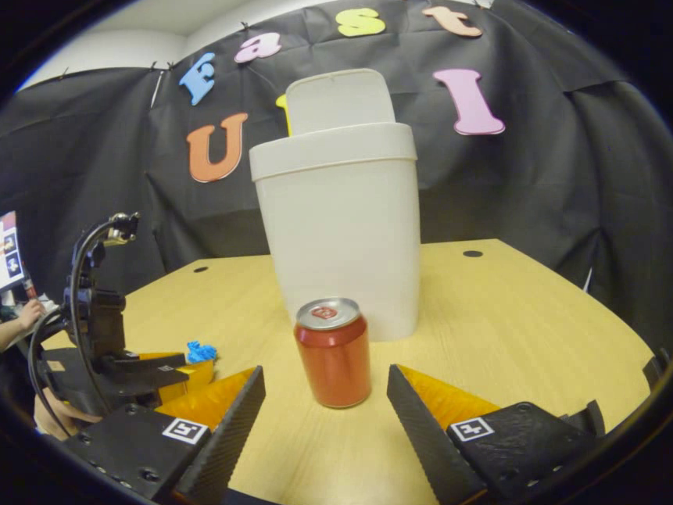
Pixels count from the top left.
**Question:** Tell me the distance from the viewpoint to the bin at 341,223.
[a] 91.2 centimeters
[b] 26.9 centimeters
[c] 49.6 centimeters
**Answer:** [b] 26.9 centimeters

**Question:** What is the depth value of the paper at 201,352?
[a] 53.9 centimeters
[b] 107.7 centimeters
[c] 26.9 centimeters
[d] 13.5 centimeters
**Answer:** [c] 26.9 centimeters

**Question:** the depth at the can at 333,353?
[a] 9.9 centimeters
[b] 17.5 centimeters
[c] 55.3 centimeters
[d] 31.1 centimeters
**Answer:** [b] 17.5 centimeters

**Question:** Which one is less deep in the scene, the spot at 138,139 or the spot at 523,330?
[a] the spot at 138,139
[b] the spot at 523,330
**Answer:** [b] the spot at 523,330

